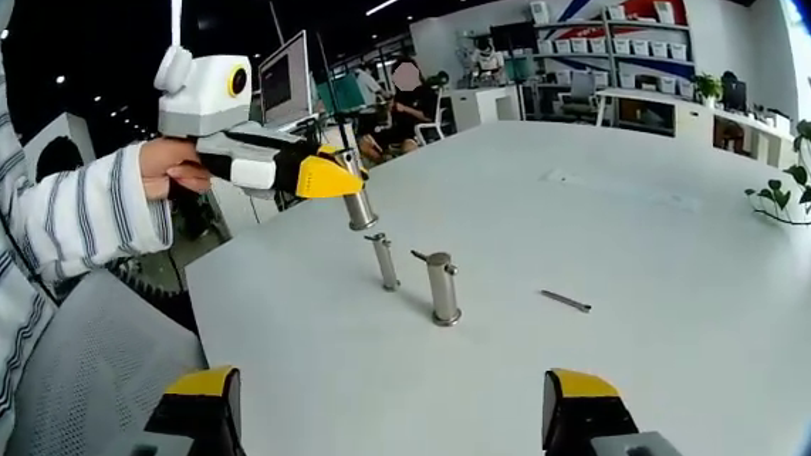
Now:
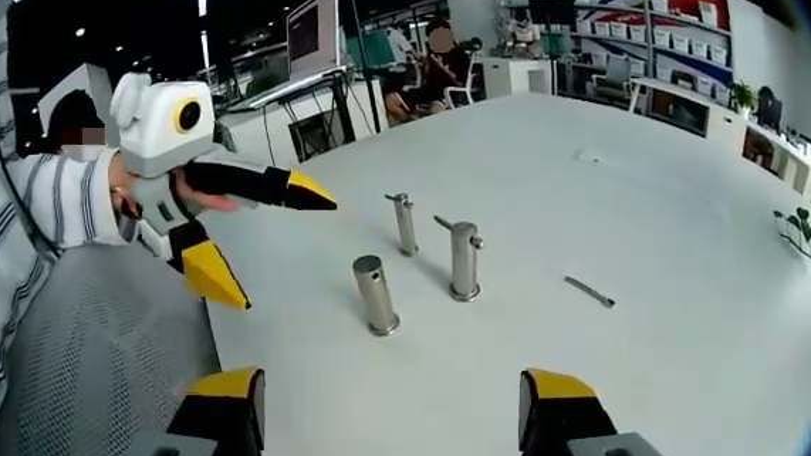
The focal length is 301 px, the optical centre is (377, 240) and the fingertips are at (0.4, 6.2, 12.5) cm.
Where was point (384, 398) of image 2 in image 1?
[374, 419]
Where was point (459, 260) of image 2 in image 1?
[437, 288]
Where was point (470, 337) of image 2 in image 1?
[454, 358]
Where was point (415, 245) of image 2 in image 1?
[396, 280]
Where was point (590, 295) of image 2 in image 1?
[566, 304]
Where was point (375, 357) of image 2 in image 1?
[361, 382]
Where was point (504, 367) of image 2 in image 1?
[489, 381]
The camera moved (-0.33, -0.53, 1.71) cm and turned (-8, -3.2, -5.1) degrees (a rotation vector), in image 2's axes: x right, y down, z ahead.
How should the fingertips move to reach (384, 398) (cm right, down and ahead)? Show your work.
Same point in image 1: (374, 419)
Lens distortion: too large to triangulate
Depth by eye: about 18.2 cm
Right of the camera: about 0.5 cm
Down from the camera: about 10.6 cm
From the fingertips = (right, down, depth) - fingertips = (0.5, 10.6, 18.2) - (0.4, 6.2, 12.5) = (0.1, 4.4, 5.7) cm
Would closing now pinch that exact spot? no
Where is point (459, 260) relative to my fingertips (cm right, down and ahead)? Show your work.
Same point in image 1: (437, 288)
Lens distortion: small
Without the rotation = (437, 288) rotated by (8, 3.2, 5.1) degrees = (451, 252)
Shift in x = 451 - 459 = -8 px, too small to triangulate
Depth by eye: about 22.0 cm
Right of the camera: about 6.2 cm
Down from the camera: about 1.5 cm
From the fingertips = (right, down, depth) - fingertips = (6.2, 1.5, 22.0) - (0.4, 6.2, 12.5) = (5.8, -4.7, 9.5) cm
Would closing now pinch that exact spot? no
